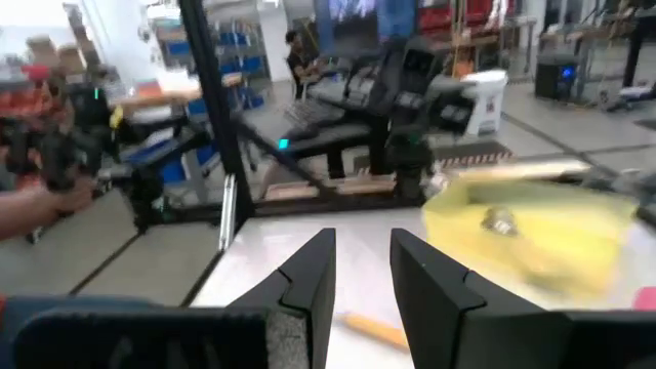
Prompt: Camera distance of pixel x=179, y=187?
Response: 2304 mm.

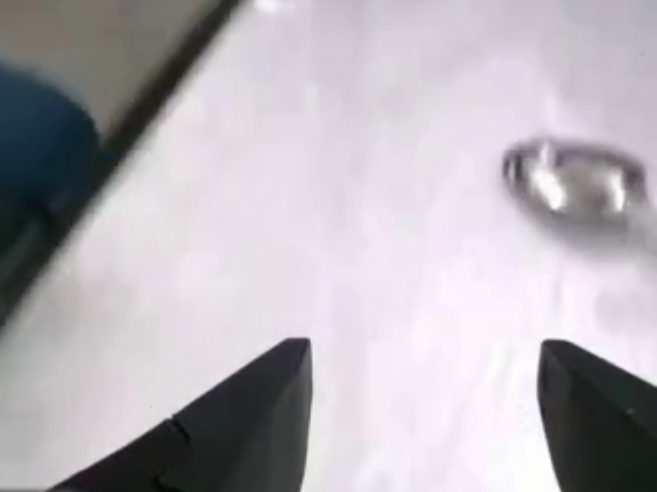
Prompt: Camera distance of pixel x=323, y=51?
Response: 332 mm.

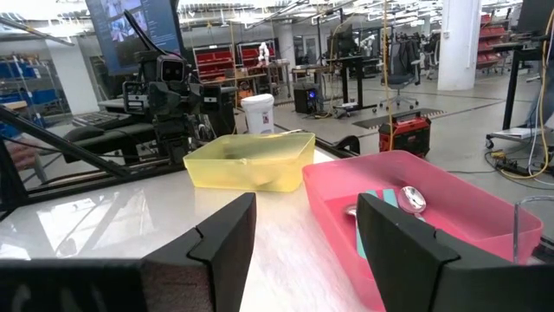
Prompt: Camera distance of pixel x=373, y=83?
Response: 5573 mm.

